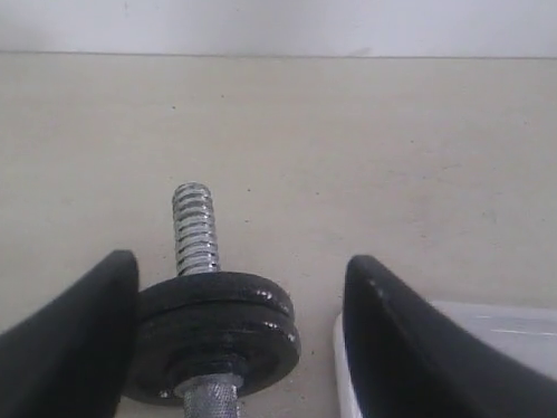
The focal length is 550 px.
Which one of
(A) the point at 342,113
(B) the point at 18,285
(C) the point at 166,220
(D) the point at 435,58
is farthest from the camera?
(D) the point at 435,58

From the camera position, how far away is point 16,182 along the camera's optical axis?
14.17 inches

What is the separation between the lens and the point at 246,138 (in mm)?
418

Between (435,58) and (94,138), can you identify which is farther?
(435,58)

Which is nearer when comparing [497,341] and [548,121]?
[497,341]

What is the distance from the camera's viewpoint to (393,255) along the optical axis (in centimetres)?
37.7

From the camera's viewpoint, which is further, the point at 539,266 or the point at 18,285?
the point at 539,266

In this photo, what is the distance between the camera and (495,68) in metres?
0.520

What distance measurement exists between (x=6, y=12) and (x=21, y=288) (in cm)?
24.3

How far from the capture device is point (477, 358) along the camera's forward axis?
82 millimetres

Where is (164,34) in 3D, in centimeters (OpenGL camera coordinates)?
(-9.7, 14.9, -45.7)

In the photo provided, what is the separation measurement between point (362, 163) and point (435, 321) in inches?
13.22

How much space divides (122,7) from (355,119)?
212mm

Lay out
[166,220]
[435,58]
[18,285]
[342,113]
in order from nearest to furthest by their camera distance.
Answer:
[18,285] < [166,220] < [342,113] < [435,58]

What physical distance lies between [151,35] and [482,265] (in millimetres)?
317

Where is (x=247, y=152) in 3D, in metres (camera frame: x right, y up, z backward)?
(-0.023, 0.042, -0.409)

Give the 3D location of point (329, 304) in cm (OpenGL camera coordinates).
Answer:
(3.1, -5.9, -34.8)

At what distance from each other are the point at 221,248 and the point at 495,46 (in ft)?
1.082

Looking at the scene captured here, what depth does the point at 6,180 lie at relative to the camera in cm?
35.9

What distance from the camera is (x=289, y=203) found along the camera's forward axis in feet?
1.272

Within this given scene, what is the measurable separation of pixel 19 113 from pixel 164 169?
11.8 cm

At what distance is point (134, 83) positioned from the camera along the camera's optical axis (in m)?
0.434

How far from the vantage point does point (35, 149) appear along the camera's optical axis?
0.378m
